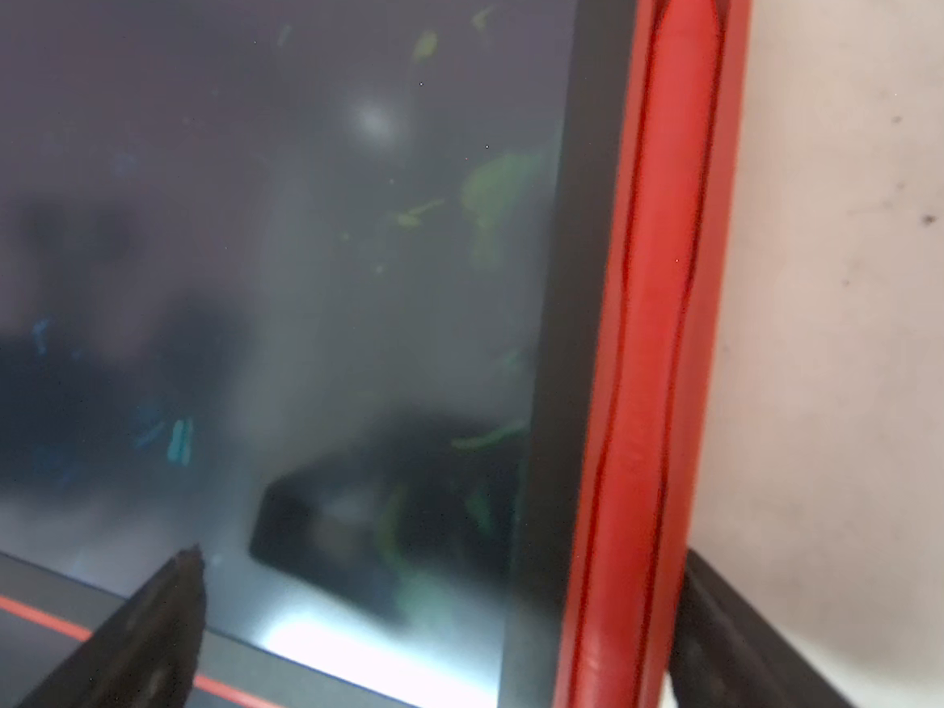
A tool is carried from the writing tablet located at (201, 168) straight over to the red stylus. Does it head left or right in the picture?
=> Right
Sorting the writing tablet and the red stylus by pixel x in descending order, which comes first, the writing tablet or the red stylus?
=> The red stylus
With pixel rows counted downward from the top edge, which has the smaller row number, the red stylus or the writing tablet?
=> The red stylus
